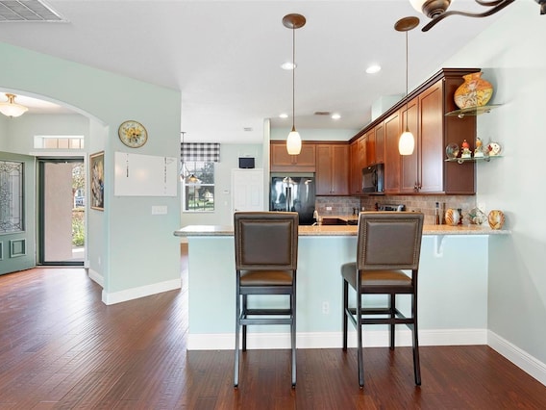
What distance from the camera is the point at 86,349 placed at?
8.29 ft

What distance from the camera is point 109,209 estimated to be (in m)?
3.61

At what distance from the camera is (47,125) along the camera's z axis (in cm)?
528

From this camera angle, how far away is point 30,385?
6.76 feet

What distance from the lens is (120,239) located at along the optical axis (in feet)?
12.1

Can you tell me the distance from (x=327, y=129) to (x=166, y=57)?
3783 millimetres

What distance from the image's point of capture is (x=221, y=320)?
250cm

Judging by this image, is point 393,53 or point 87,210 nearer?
point 393,53

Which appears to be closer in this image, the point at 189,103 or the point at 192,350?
the point at 192,350

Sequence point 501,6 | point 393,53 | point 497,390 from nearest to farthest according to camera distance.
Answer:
1. point 501,6
2. point 497,390
3. point 393,53

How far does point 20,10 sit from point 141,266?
9.08 ft

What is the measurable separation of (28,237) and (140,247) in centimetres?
281

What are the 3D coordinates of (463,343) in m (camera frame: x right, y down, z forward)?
(1.64, 1.18, 2.47)

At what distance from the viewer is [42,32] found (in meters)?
2.74

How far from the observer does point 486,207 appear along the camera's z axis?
245 centimetres

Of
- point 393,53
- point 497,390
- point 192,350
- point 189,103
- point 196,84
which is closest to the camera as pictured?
point 497,390

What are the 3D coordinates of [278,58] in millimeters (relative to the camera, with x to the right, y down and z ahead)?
(60, -1535, 3088)

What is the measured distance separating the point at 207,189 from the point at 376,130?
4.92 meters

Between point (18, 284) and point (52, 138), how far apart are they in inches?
100

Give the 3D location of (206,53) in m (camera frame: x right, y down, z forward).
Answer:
(-0.67, -1.54, 3.02)

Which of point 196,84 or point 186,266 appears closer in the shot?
point 196,84

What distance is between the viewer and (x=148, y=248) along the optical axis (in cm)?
392

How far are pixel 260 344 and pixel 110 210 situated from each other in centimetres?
243
